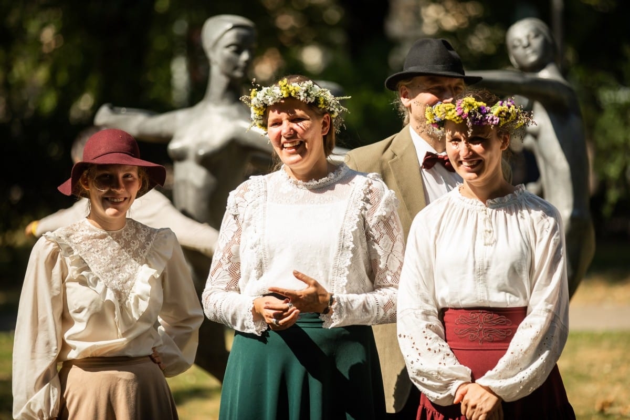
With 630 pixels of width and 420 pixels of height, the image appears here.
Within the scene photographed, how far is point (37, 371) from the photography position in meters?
6.72

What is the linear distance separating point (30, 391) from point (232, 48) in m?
5.64

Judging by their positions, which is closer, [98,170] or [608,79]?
[98,170]

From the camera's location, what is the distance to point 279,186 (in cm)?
695

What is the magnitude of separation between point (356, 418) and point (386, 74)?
25.7m

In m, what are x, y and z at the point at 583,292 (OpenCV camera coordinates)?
(4.46, 1.36, 28.40)

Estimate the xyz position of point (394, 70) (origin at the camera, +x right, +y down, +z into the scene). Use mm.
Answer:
(1574, -2782, 34029)

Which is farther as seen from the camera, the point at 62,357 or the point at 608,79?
the point at 608,79

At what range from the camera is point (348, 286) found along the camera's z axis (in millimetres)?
6620

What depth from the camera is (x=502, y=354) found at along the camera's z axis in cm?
634

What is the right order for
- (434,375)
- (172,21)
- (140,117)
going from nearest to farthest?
(434,375) < (140,117) < (172,21)

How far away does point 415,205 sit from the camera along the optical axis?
7.98 metres

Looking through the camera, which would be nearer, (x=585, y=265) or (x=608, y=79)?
(x=585, y=265)

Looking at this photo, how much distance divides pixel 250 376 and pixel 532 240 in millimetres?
1214

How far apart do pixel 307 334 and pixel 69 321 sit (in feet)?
3.31

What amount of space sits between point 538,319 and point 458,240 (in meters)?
0.47

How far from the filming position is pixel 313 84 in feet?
22.6

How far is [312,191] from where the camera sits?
270 inches

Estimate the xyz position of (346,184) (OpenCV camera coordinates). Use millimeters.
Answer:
(126, -102, 6890)

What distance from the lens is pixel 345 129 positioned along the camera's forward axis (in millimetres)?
7363

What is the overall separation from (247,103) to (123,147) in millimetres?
567

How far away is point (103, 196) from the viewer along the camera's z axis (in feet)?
23.1

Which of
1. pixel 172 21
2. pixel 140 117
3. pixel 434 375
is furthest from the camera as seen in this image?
pixel 172 21
